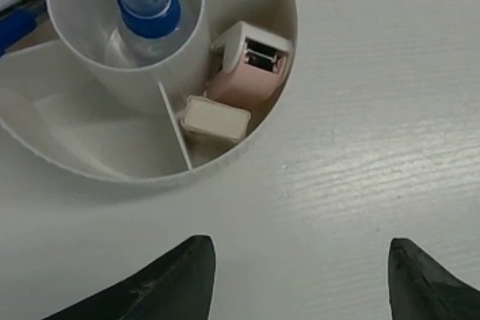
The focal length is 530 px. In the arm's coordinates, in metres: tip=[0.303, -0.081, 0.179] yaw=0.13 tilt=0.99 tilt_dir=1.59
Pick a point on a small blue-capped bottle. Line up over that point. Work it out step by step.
Small blue-capped bottle: pixel (155, 25)
Spot straight below the gripper: (262, 244)
Gap right in the image ≈ -0.049 m
Gap up in the image ≈ 0.085 m
Image right, in the arm's axes = (cos(yaw), sin(yaw)) = (cos(0.13), sin(0.13)) = (0.992, 0.130)
Image up, in the arm's axes = (-sin(yaw), cos(yaw)) = (-0.130, 0.992)
Move = gap right * image right + gap up * image up = -0.049 * (0.992, 0.130) + 0.085 * (-0.130, 0.992) = (-0.060, 0.078) m
New position = tip + move = (0.303, -0.081) + (-0.060, 0.078) = (0.243, -0.003) m
Length of the move = sqrt((-0.060)^2 + 0.078^2) = 0.098 m
Lined up before the move (within 0.02 m)? 0.098 >= 0.02, so no
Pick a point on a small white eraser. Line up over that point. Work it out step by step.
Small white eraser: pixel (209, 120)
Spot straight below the gripper: (262, 244)
Gap right in the image ≈ -0.030 m
Gap up in the image ≈ 0.058 m
Image right, in the arm's axes = (cos(yaw), sin(yaw)) = (cos(0.13), sin(0.13)) = (0.992, 0.130)
Image up, in the arm's axes = (-sin(yaw), cos(yaw)) = (-0.130, 0.992)
Move = gap right * image right + gap up * image up = -0.030 * (0.992, 0.130) + 0.058 * (-0.130, 0.992) = (-0.037, 0.054) m
New position = tip + move = (0.303, -0.081) + (-0.037, 0.054) = (0.266, -0.027) m
Length of the move = sqrt((-0.037)^2 + 0.054^2) = 0.065 m
Lined up before the move (within 0.02 m)? 0.065 >= 0.02, so no
